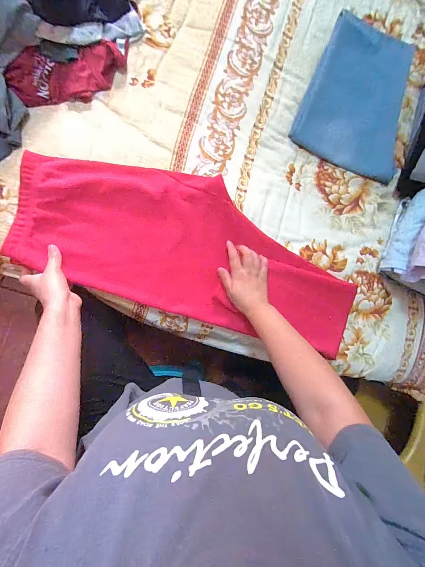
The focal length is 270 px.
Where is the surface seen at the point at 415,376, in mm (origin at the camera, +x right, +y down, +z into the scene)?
(485, 222, 646)

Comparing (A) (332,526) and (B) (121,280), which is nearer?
(A) (332,526)

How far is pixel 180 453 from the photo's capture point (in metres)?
0.247

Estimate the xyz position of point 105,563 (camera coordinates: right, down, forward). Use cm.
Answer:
(-6.8, 17.8, 17.0)

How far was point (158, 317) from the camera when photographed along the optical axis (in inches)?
21.37

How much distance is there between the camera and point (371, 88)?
609 mm

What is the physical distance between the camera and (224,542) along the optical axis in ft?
0.621

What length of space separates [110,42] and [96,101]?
11.6cm

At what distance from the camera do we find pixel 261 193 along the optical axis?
0.580m

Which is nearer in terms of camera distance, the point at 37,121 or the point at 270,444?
the point at 270,444

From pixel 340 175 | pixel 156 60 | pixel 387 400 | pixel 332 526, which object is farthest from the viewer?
pixel 387 400

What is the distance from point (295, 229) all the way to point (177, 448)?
49.0 cm

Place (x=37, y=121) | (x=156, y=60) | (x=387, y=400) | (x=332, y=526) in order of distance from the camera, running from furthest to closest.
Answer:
(x=387, y=400) > (x=156, y=60) > (x=37, y=121) > (x=332, y=526)

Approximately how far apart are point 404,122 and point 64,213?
818mm

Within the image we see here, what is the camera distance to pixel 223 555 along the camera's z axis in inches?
7.18

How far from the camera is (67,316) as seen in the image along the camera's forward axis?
404mm

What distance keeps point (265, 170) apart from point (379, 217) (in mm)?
302

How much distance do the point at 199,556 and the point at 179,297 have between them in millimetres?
392

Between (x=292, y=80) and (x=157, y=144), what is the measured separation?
34.7 centimetres

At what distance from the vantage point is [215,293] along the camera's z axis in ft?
1.766

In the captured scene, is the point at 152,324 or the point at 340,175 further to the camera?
the point at 340,175

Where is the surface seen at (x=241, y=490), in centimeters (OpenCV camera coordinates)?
(2.4, 17.3, 22.3)

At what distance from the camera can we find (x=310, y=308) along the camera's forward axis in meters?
0.556
